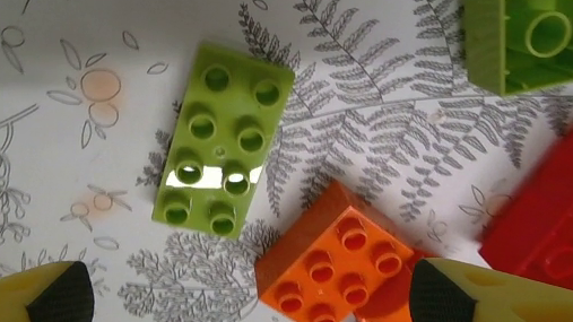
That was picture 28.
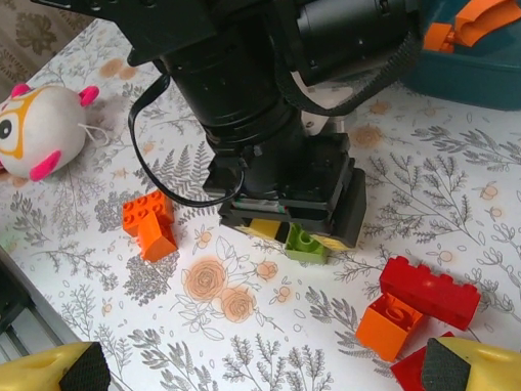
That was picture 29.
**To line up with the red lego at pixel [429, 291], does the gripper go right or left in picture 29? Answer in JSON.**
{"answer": "right"}

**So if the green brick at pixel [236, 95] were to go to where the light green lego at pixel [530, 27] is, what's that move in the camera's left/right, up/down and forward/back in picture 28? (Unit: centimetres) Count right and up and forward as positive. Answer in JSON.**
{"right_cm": 8.4, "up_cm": 1.9, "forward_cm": -1.4}

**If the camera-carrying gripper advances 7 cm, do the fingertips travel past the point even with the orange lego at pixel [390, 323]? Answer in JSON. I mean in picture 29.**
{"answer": false}

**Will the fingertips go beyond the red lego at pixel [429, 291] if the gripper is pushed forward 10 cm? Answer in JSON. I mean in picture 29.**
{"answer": false}

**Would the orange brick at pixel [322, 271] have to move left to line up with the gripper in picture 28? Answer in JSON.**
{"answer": true}

